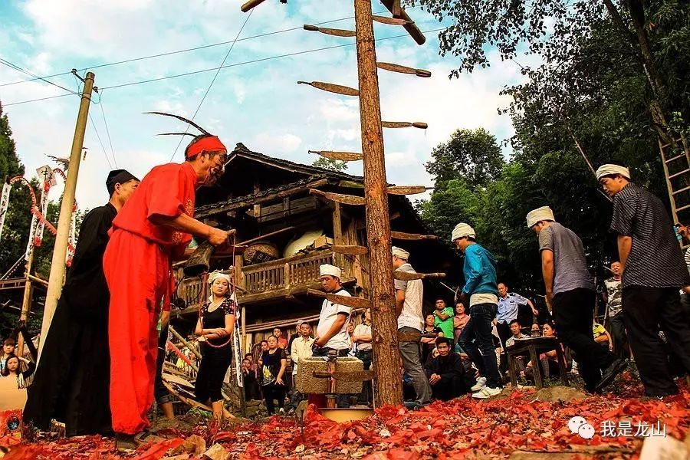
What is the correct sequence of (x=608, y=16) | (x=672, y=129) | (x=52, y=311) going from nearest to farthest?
1. (x=52, y=311)
2. (x=672, y=129)
3. (x=608, y=16)

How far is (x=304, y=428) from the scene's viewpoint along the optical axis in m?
3.64

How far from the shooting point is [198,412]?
8250 millimetres

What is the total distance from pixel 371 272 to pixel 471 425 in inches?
78.0

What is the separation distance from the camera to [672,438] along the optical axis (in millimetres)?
1813

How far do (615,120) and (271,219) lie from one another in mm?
10704

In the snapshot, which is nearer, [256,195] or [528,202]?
[256,195]

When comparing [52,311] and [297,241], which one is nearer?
[52,311]

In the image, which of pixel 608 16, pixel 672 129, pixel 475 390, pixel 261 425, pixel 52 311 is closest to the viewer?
pixel 261 425

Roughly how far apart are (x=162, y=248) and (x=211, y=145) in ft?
2.64

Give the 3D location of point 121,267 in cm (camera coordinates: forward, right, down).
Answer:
(333, -128, 22)

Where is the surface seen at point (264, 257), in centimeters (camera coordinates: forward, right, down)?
(1928, -266, 90)

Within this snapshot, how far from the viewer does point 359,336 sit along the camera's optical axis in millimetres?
7332

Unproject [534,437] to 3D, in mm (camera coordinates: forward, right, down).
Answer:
(2617, 855, 935)

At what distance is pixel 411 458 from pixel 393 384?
2.48 m

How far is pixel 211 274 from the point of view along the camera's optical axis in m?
6.71

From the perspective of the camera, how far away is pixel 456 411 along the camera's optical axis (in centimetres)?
428

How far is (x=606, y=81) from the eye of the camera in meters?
16.7

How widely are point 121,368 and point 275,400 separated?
25.7 ft

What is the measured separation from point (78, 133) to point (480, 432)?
9.68m

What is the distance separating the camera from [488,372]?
260 inches

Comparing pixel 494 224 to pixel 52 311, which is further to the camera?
pixel 494 224

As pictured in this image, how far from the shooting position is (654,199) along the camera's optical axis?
469cm
